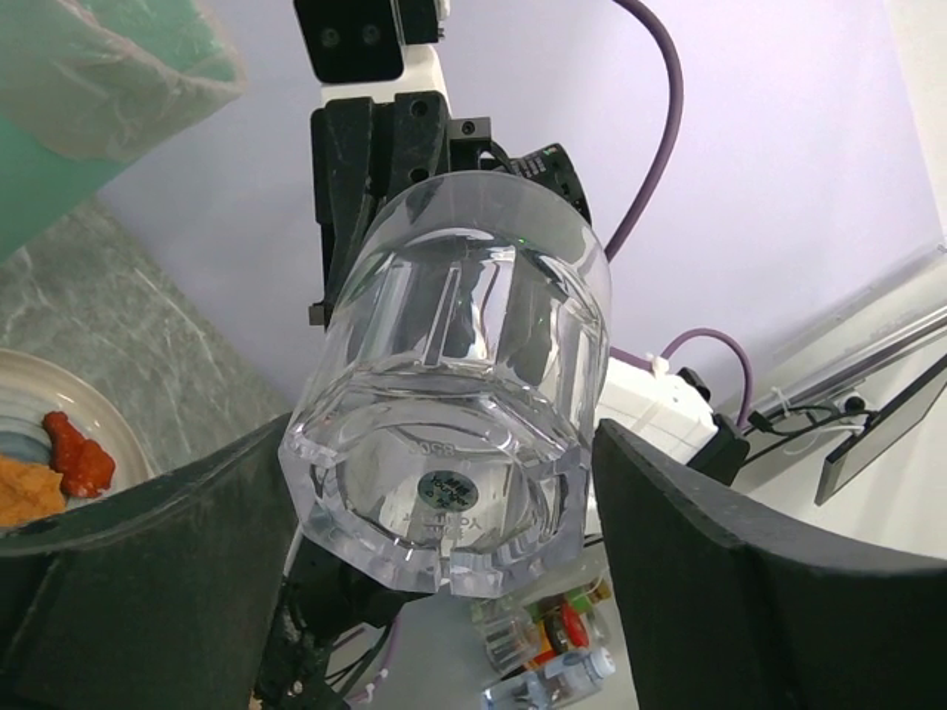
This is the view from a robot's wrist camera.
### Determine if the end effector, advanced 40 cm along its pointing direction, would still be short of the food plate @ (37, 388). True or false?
false

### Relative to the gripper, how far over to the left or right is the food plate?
It's 32.4 cm left.

